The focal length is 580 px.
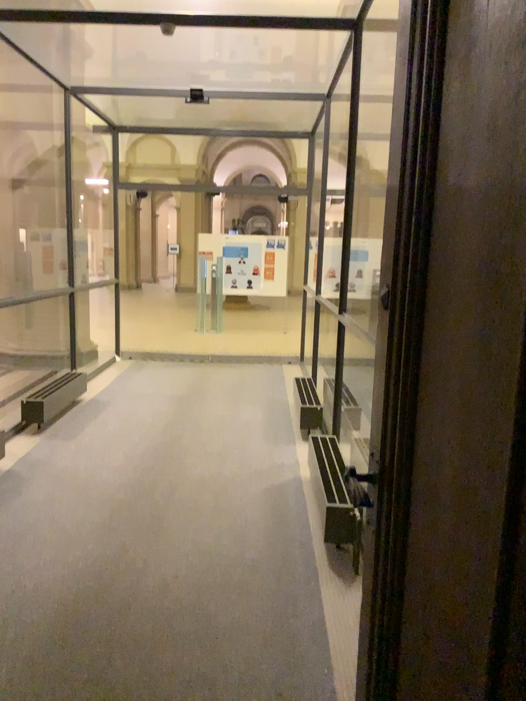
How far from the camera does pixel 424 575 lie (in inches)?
43.7

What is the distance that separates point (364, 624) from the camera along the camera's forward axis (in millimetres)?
1548

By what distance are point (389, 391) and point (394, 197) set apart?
0.45 m

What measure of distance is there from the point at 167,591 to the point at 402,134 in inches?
91.8

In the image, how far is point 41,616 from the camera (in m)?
2.54

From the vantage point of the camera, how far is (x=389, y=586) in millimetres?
1313

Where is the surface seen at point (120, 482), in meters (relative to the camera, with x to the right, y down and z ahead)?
(-0.97, 0.95, 3.99)

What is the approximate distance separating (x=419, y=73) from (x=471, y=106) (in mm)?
243

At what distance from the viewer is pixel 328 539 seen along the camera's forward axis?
3166 mm

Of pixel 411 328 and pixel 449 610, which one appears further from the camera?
pixel 411 328

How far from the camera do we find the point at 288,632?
2.48 m

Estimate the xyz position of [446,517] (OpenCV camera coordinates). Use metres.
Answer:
(0.32, 0.30, 1.01)

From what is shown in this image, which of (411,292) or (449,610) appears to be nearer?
(449,610)

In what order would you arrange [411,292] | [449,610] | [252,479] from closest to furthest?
[449,610] < [411,292] < [252,479]

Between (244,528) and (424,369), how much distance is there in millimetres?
2550

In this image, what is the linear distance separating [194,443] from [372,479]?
11.3ft

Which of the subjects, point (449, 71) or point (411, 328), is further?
point (411, 328)

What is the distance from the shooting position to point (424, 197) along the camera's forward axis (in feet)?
3.68

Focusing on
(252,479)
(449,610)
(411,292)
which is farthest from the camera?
(252,479)

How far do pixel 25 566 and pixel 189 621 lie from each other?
3.13ft

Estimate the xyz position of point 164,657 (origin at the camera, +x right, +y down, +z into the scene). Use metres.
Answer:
(-0.39, 1.25, 2.31)

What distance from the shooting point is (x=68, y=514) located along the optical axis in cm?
349

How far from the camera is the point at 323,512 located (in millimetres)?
3283
